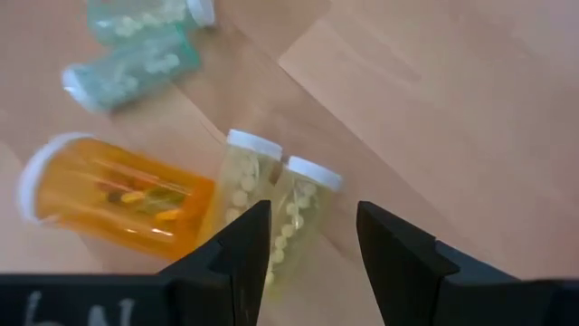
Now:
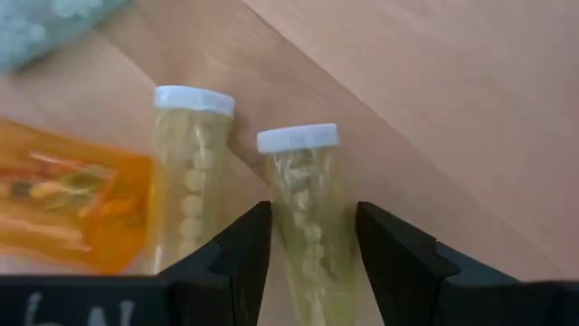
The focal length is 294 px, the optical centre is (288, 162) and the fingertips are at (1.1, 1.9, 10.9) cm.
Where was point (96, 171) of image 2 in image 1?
[174, 188]
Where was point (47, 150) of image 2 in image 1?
[137, 170]
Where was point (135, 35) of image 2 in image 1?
[199, 88]
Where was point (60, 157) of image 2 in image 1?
[146, 175]
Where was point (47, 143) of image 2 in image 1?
[138, 165]
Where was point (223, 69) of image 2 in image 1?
[263, 115]
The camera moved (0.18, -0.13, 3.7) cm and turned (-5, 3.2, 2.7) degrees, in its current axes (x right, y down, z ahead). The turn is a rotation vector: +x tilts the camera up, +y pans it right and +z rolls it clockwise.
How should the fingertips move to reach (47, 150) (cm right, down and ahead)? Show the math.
In image 1: (137, 170)
Lens distortion: small
Corrected for the turn = (137, 170) rotated by (5, -3.2, -2.7) degrees = (116, 152)
Disparity in x = 116 - 47 = 69 px
Pixels from centre = 116 - 288 = -172 px
Depth = (focal length × move right - pixels from centre × move ahead) / disparity = (294 × 0.18 - (-172) × 3.7) / 69 = (52.92 - (-636.4)) / 69 = 689.32 / 69 = 10.0 cm
Right of the camera = (x - centre x) × depth / focal length = (47 - 288) × 10.0 / 294 = -8.2 cm
Down from the camera = (y - centre y) × depth / focal length = (150 - 162) × 10.0 / 294 = -0.4 cm
From the fingertips = (right, down, depth) - fingertips = (-8.2, -0.4, 10.0) - (1.1, 1.9, 10.9) = (-9.3, -2.3, -0.9) cm
Between the fingers? no
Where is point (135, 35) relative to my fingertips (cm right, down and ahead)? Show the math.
In image 1: (199, 88)
Lens distortion: small
Corrected for the turn = (199, 88) rotated by (5, -3.2, -2.7) degrees = (174, 63)
Disparity in x = 174 - 135 = 39 px
Pixels from centre = 174 - 288 = -114 px
Depth = (focal length × move right - pixels from centre × move ahead) / disparity = (294 × 0.18 - (-114) × 3.7) / 39 = (52.92 - (-421.8)) / 39 = 474.72 / 39 = 12.2 cm
Right of the camera ≈ -6.5 cm
Down from the camera ≈ -5.3 cm
From the fingertips = (right, down, depth) - fingertips = (-6.5, -5.3, 12.2) - (1.1, 1.9, 10.9) = (-7.6, -7.2, 1.3) cm
Between the fingers? no
